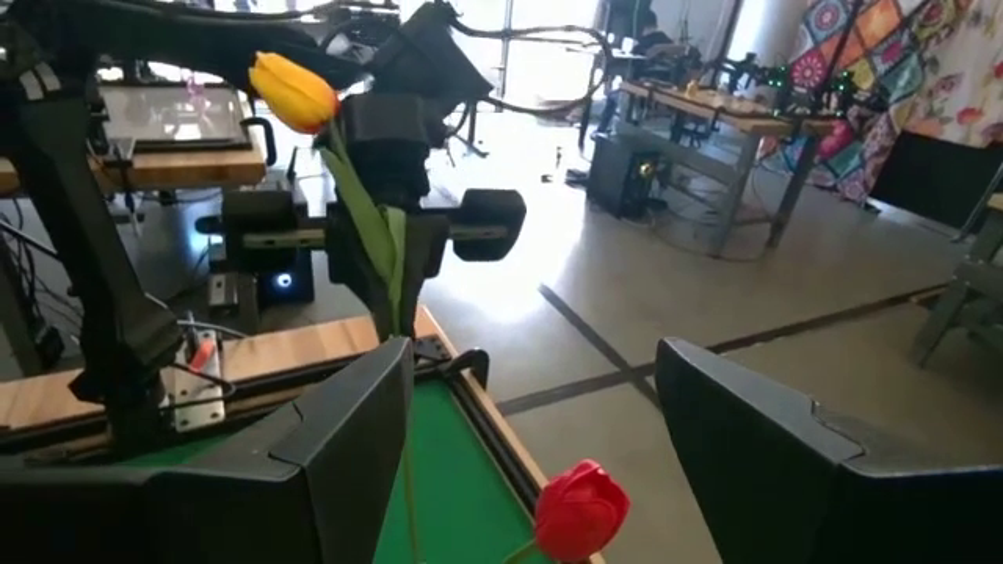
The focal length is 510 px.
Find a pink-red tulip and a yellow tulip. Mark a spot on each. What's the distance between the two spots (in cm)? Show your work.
Pink-red tulip: pixel (580, 505), depth: about 20.0 cm
Yellow tulip: pixel (295, 90), depth: about 26.0 cm
Offset in the image plane: about 23.2 cm
Depth offset = 26.0 - 20.0 = 6.0 cm
Total distance = sqrt(offset in the image plane^2 + depth offset^2) = sqrt(23.2^2 + 6.0^2) = 24.0 cm
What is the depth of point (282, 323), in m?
2.097
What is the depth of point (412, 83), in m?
0.340
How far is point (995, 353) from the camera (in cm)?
246.2
